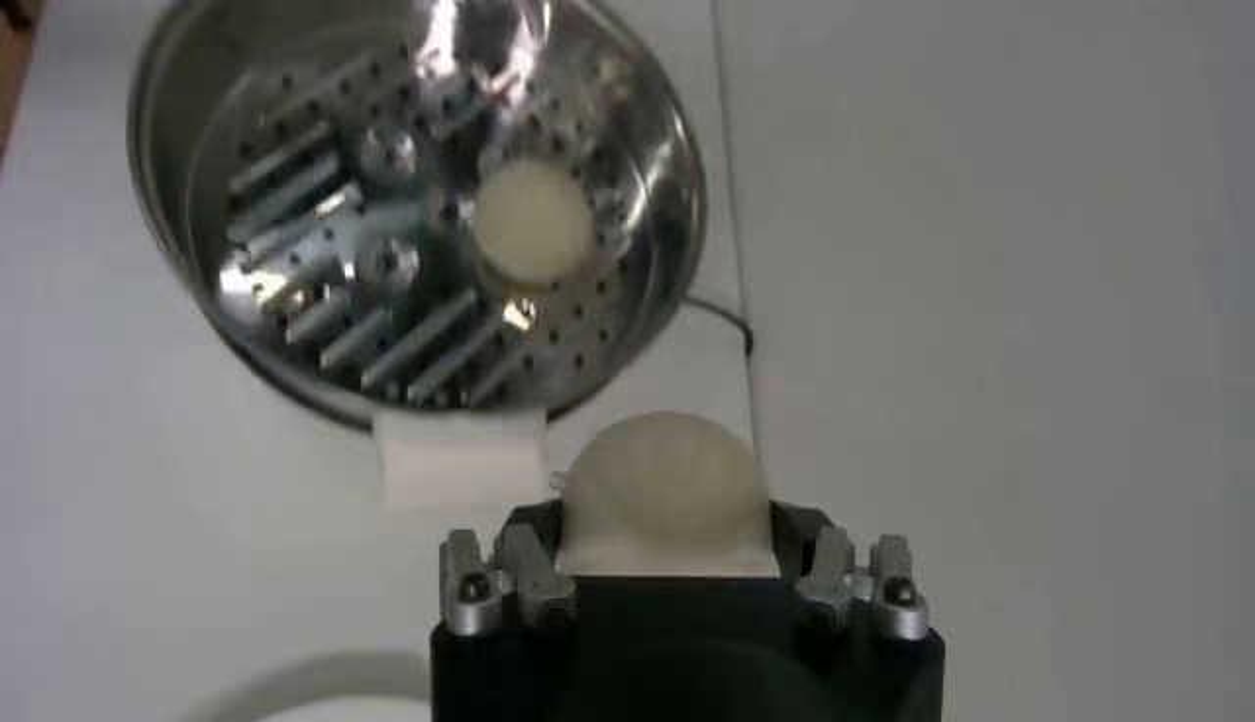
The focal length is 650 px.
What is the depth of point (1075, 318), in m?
0.794
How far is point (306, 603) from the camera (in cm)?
45.5
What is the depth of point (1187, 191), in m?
0.853
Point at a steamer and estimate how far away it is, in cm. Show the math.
Location: (175, 220)
Edge pixels: (146, 215), (704, 215)
Apparent size = 704 - 146 = 558 px
True size ≈ 29.3 cm
Depth = focal length * true size / apparent size = 650 * 29.3 / 558 = 34.1 cm
